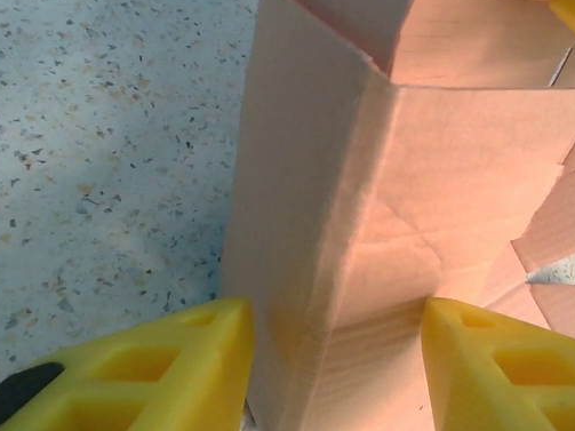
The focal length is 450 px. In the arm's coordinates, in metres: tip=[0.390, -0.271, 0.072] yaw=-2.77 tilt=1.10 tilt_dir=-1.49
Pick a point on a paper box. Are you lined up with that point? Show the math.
Paper box: pixel (408, 135)
Going straight down, the gripper lands at: (337, 320)
Error right in the image ≈ -0.013 m (as if seen from straight overhead; perspective puts the point's pixel right of the landing spot)
Error up in the image ≈ 0.016 m
Image right, in the arm's axes = (cos(yaw), sin(yaw)) = (cos(-2.77), sin(-2.77)) = (-0.932, -0.363)
Image up, in the arm's axes = (-sin(yaw), cos(yaw)) = (0.363, -0.932)
Move = error right * image right + error up * image up = -0.013 * (-0.932, -0.363) + 0.016 * (0.363, -0.932) = (0.018, -0.010) m
New position = tip + move = (0.390, -0.271) + (0.018, -0.010) = (0.408, -0.281) m
Length of the move = sqrt(0.018^2 + (-0.010)^2) = 0.021 m
Lined up (within 0.02 m)? 0.021 >= 0.02, so no
